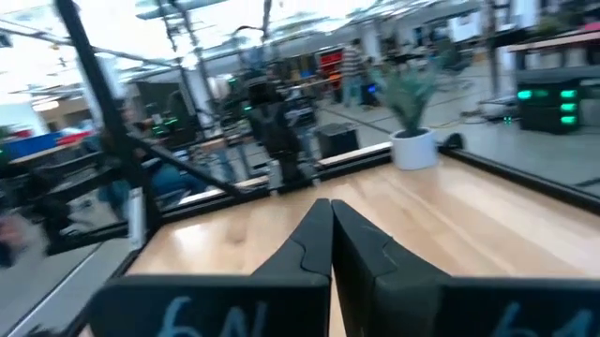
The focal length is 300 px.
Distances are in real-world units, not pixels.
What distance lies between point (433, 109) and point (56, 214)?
4799mm

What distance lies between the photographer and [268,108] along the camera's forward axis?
0.599 meters

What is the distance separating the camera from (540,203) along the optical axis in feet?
1.419

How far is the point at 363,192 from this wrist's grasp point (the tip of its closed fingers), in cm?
54.4

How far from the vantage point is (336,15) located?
434.7 cm

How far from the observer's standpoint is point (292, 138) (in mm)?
723

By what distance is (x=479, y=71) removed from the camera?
15.303 ft

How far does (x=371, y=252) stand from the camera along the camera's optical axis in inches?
2.68

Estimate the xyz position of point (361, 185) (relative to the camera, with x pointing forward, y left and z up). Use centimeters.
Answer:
(67.6, -13.3, -3.6)

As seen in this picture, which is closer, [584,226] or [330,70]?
[584,226]

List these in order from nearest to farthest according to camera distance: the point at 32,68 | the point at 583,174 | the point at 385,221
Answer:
the point at 385,221
the point at 583,174
the point at 32,68

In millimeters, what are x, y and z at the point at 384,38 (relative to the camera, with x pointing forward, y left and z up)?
(4485, -1236, 1941)

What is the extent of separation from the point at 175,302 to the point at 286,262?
31mm

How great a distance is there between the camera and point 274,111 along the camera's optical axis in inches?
23.70

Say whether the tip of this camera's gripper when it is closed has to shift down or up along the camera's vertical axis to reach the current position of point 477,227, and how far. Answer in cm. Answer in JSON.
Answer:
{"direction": "down", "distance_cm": 6.2}

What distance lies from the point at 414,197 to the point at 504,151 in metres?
2.931

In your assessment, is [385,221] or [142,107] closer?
[385,221]

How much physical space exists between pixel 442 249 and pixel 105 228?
31.73 inches

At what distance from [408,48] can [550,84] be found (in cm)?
206.5

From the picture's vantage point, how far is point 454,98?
476.6 cm

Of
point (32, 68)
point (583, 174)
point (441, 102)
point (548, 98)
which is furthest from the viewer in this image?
point (441, 102)

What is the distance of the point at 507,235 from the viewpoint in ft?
1.268

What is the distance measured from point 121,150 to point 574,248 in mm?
819

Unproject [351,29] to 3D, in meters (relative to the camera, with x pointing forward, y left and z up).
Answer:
(4.416, -0.724, 2.047)

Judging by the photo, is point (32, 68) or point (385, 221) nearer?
point (385, 221)

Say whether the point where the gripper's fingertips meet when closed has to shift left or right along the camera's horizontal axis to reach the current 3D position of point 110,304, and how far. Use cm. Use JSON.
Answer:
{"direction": "left", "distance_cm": 3.3}

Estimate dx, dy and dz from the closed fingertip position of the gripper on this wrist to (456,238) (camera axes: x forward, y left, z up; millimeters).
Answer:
(299, -198, -75)
